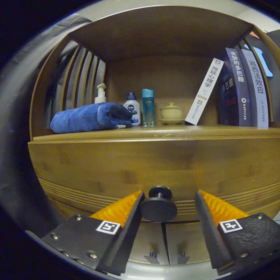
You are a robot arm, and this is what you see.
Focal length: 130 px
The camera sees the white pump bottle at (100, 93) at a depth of 428 mm.
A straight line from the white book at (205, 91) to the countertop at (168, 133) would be 242 mm long.
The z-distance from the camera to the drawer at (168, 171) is 136 mm.
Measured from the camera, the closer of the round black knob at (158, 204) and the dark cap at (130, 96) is the round black knob.
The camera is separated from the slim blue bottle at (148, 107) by 415 mm.
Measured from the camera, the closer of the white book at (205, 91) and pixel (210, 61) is the white book at (205, 91).
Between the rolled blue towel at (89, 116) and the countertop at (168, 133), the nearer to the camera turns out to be the countertop.
